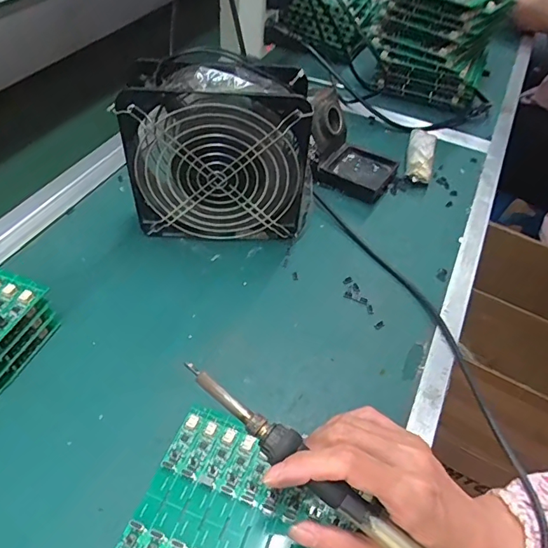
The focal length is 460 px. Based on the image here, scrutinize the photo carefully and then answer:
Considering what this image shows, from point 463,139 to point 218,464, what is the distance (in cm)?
50.5

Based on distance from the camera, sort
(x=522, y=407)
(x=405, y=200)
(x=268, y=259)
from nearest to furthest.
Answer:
(x=268, y=259), (x=405, y=200), (x=522, y=407)

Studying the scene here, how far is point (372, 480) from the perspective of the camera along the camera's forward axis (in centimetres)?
24.6

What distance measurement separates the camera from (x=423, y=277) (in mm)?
438

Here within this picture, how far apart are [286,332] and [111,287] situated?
15.7cm

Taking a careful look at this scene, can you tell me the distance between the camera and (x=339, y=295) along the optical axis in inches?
16.52

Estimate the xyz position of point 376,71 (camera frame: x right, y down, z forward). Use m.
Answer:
(0.138, -0.275, 0.629)

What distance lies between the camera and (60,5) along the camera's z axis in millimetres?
669

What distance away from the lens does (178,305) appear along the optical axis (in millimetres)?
394

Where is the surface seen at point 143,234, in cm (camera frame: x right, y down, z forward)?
(-12.4, -3.8, 44.4)

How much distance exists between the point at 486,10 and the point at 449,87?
0.091m

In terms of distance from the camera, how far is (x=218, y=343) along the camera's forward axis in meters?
0.374

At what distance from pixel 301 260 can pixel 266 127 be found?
0.430ft

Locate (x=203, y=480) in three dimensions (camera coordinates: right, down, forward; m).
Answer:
(-0.046, 0.135, 0.303)

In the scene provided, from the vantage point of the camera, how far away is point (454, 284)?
0.431 m

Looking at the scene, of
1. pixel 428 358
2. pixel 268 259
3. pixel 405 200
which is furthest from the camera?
pixel 405 200

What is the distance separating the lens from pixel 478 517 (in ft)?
0.892

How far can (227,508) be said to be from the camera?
0.294 meters

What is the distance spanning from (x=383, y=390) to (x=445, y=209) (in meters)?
0.239

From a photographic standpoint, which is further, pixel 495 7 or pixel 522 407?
pixel 522 407

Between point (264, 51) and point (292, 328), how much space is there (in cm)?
40.5

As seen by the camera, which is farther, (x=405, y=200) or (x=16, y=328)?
(x=405, y=200)

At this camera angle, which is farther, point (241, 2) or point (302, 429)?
point (241, 2)
